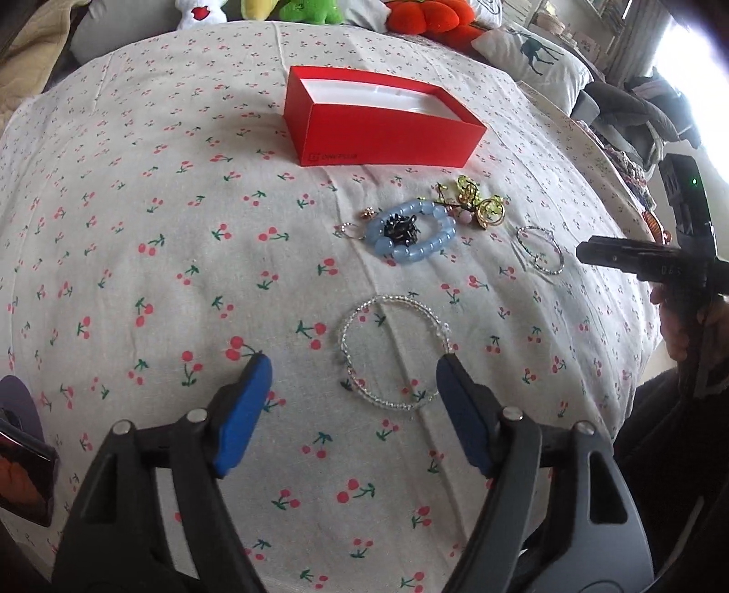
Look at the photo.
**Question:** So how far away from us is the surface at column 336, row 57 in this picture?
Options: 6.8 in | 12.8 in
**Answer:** 12.8 in

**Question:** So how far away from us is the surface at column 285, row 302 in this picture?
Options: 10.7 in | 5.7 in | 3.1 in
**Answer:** 5.7 in

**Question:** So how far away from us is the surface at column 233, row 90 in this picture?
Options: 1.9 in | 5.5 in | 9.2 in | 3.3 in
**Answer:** 9.2 in

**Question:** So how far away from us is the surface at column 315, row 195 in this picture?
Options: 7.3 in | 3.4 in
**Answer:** 7.3 in

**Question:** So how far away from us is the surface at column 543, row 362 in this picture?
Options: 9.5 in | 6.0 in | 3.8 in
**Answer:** 6.0 in

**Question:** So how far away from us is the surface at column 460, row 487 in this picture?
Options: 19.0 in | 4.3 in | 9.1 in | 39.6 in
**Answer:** 4.3 in

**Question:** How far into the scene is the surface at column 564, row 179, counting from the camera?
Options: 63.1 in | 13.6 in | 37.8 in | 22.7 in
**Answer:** 13.6 in

